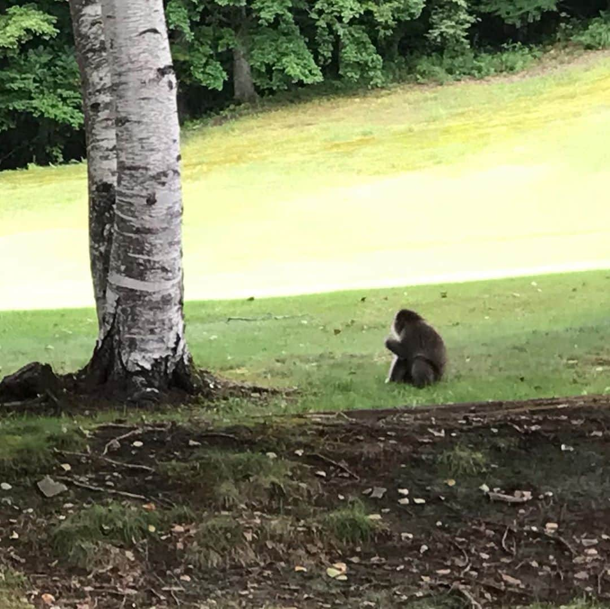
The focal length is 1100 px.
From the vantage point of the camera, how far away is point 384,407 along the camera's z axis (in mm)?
7684

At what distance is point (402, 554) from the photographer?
5004 millimetres

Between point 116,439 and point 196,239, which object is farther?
point 196,239

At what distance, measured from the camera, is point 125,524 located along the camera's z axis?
489cm

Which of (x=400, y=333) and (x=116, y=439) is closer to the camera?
(x=116, y=439)

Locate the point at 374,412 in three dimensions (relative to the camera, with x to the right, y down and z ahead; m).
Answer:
(0.45, 0.70, 7.06)

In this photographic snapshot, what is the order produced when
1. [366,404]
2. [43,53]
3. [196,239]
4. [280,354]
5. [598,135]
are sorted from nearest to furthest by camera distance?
[366,404] < [280,354] < [196,239] < [598,135] < [43,53]

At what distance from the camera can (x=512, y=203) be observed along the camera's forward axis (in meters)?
27.6

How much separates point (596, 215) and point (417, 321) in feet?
56.2

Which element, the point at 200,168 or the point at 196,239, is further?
the point at 200,168

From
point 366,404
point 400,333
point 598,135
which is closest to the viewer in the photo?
point 366,404

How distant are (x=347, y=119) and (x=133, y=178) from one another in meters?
30.5

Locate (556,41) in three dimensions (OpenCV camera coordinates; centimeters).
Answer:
(978, -1023, 4259)

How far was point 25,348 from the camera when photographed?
13.0m

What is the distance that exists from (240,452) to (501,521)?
1.41 metres

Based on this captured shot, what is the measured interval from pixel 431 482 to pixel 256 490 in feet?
3.10

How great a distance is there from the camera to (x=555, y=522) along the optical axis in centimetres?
534

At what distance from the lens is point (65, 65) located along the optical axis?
3819cm

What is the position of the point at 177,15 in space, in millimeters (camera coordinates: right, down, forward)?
(-4362, -9861, 37375)

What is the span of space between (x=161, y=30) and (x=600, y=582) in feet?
15.2

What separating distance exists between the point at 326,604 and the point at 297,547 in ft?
1.70

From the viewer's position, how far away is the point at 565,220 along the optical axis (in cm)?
2567

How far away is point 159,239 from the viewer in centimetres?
742
